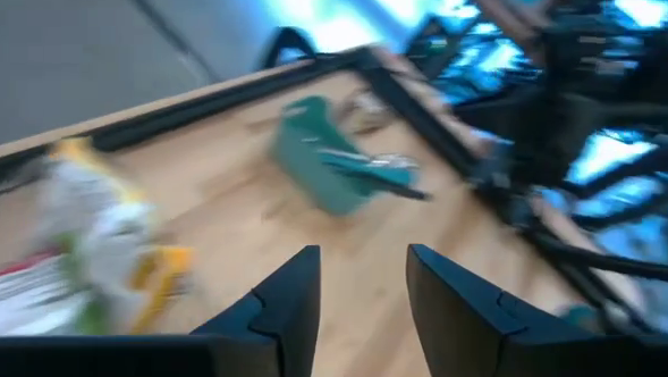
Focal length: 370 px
distance from camera to the point at (337, 264): 42.3 cm.
range to the point at (326, 256): 42.1 cm.
range to the point at (531, 284): 57.7 cm.
depth at the point at (356, 344): 37.5 cm.
